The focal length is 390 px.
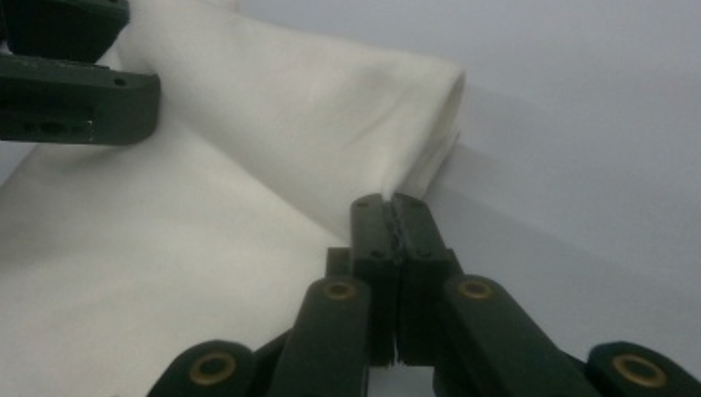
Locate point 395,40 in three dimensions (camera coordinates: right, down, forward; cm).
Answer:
(1.9, -6.6, 16.4)

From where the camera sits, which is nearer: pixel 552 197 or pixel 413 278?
pixel 413 278

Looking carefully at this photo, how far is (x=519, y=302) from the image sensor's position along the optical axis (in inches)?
4.43

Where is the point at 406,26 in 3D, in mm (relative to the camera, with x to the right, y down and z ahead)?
(24, -73, 166)

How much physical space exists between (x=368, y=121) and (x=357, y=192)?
17 mm

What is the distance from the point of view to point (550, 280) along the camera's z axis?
4.44 inches

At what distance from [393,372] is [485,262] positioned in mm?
43

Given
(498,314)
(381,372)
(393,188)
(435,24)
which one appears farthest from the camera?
(435,24)

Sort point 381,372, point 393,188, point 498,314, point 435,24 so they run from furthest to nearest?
1. point 435,24
2. point 381,372
3. point 393,188
4. point 498,314

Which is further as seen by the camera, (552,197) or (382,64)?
(552,197)

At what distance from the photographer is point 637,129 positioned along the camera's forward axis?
0.124 metres

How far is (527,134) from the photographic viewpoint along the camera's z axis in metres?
0.133

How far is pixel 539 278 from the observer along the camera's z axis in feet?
0.373

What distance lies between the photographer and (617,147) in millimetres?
123

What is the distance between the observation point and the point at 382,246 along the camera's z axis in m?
0.077

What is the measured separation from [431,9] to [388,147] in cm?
10.5

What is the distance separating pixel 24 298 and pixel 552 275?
0.580 feet

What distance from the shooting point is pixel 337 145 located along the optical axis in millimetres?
93

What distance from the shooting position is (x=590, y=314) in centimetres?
10.7

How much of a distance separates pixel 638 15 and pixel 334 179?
13.3cm

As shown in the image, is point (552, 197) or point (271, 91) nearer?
point (271, 91)

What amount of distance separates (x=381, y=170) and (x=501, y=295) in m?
0.038

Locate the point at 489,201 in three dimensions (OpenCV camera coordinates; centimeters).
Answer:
(4.5, 0.1, 12.7)
